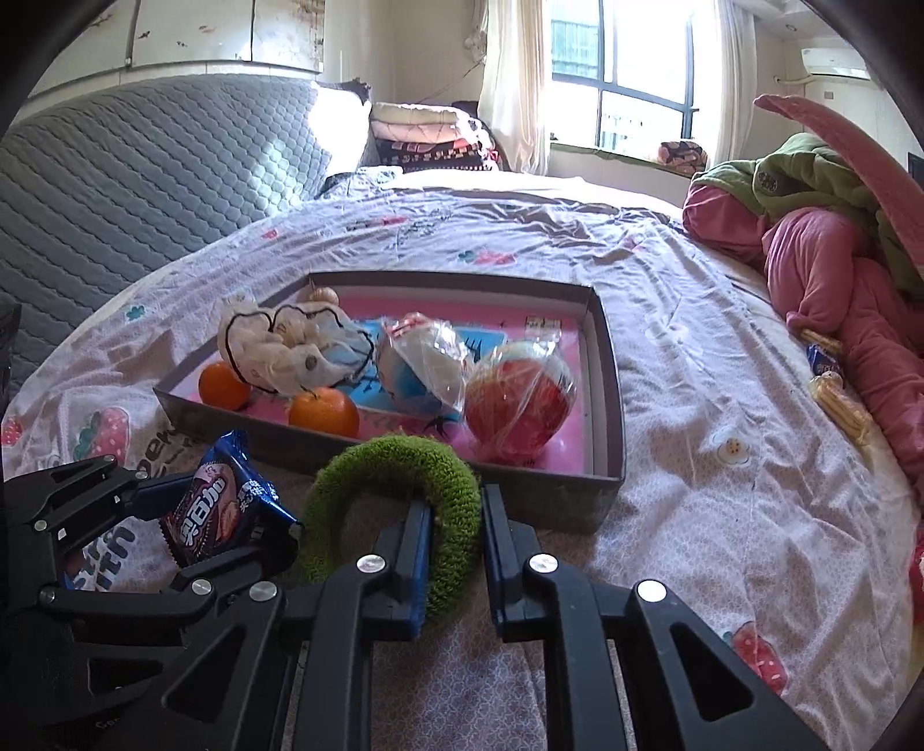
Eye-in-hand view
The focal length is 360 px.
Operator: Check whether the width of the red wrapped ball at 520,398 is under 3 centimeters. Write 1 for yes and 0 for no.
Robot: 0
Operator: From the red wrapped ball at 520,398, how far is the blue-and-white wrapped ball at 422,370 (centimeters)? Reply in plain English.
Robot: The estimated distance from the blue-and-white wrapped ball at 422,370 to the red wrapped ball at 520,398 is 5.6 centimeters.
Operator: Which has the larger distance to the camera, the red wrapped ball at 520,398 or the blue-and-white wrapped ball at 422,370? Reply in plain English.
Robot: Looking at the red wrapped ball at 520,398 and the blue-and-white wrapped ball at 422,370, the one further back is the blue-and-white wrapped ball.
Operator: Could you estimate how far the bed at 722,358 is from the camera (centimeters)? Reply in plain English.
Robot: The estimated depth of the bed from the camera is 27.0 centimeters.
